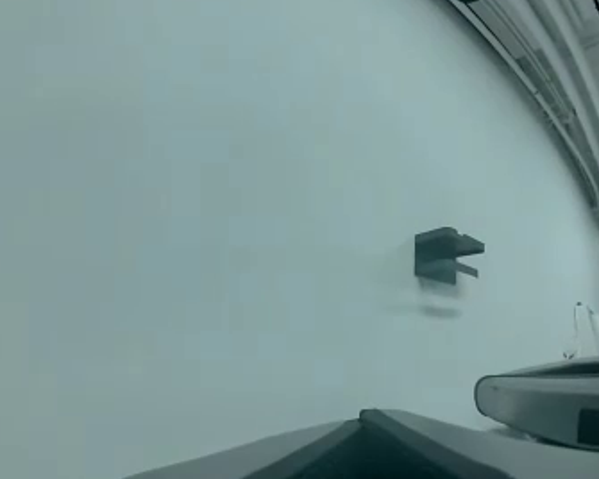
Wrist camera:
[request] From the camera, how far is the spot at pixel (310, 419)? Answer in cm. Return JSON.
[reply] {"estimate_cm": 38.8}
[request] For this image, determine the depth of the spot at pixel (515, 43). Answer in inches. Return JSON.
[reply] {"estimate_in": 46.8}
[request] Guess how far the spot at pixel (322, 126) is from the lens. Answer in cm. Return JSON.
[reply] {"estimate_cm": 54.2}
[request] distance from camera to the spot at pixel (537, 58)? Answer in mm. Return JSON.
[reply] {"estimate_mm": 1202}
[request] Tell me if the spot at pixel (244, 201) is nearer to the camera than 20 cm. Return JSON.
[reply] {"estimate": false}
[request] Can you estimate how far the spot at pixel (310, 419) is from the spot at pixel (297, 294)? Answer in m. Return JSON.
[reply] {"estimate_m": 0.212}
